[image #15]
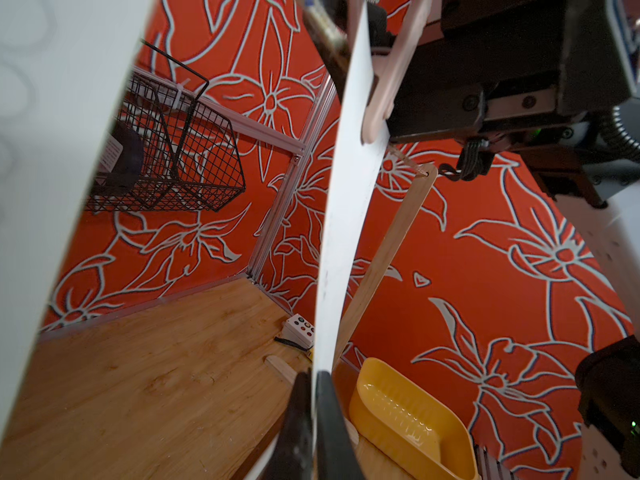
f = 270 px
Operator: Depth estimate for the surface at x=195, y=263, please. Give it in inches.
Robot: 25.6 inches
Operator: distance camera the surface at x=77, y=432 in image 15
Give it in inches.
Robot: 13.2 inches
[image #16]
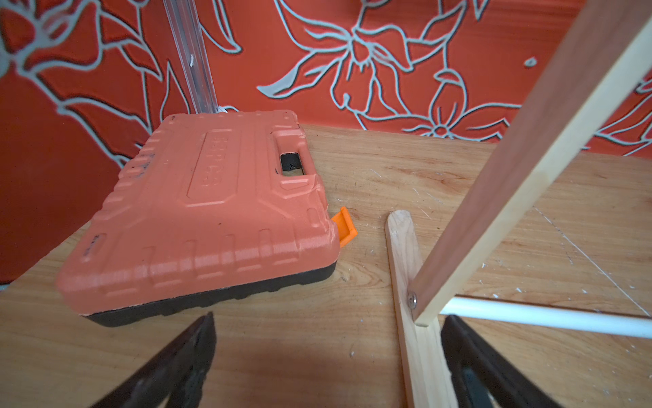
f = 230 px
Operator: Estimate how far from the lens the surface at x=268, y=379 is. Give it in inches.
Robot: 6.0 inches
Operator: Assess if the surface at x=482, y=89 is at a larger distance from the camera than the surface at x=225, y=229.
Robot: yep
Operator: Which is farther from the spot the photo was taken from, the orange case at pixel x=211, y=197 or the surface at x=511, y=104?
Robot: the surface at x=511, y=104
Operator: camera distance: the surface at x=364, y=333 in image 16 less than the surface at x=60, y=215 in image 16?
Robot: yep
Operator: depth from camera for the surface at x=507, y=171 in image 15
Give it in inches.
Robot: 22.8 inches
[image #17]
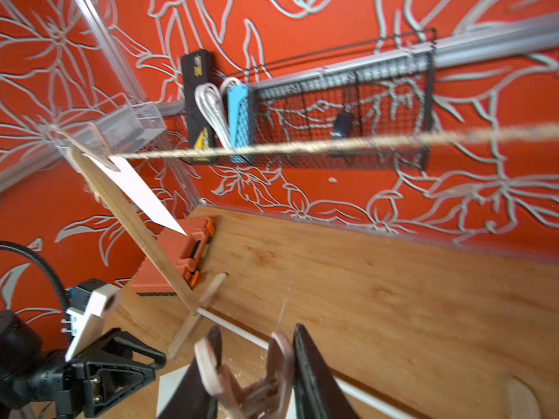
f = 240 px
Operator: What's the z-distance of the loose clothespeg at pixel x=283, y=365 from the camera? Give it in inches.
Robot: 3.3 inches
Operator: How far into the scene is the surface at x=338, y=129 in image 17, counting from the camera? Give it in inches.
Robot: 16.8 inches
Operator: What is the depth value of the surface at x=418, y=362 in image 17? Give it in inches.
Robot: 17.2 inches
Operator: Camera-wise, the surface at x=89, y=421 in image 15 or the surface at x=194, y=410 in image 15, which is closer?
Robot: the surface at x=89, y=421 in image 15
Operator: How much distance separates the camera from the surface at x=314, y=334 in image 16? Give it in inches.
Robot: 6.9 inches
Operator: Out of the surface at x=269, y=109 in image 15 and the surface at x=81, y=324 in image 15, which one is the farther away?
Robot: the surface at x=269, y=109 in image 15
